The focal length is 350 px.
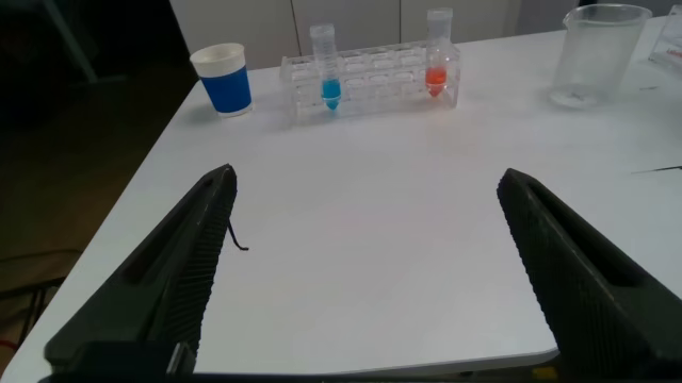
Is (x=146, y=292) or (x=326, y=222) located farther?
(x=326, y=222)

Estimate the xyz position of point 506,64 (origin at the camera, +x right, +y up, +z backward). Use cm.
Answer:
(28.3, 20.8, -56.3)

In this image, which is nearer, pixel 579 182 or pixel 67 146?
pixel 579 182

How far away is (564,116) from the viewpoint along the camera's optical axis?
0.431m

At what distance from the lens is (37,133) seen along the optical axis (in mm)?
2388

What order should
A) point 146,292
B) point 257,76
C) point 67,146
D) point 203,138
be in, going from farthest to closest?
point 67,146, point 257,76, point 203,138, point 146,292

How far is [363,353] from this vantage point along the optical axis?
0.795 feet

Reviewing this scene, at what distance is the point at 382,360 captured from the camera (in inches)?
9.36

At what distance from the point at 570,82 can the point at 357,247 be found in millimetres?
361

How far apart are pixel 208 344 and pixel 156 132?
7.424 ft

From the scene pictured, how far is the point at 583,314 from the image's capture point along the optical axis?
76 mm

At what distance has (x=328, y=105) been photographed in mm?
483

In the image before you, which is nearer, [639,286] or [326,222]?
[639,286]

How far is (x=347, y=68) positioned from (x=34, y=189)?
2.188m

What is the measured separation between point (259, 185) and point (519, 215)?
0.326 metres

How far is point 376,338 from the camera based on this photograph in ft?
0.817

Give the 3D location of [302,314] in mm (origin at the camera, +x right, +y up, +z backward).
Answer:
(-26, -98, -271)

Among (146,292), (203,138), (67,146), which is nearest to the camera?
(146,292)

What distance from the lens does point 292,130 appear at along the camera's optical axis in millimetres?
480

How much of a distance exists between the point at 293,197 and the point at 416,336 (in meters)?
0.191

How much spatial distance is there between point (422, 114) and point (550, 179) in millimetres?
184

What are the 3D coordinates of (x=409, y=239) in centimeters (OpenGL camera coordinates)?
(6.8, -4.5, -31.3)

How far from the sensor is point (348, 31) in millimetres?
1327
